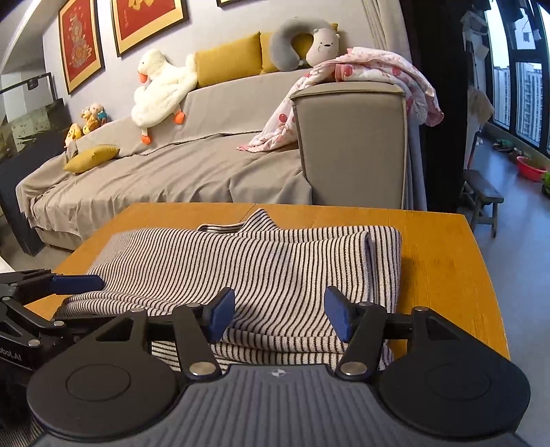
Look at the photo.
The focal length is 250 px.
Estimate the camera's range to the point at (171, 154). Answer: Somewhere near 0.990 meters.
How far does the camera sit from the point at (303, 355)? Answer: Approximately 0.127 meters.
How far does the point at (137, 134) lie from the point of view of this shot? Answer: The camera is 1.369 meters from the point at (137, 134).
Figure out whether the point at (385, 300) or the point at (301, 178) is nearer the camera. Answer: Going with the point at (385, 300).
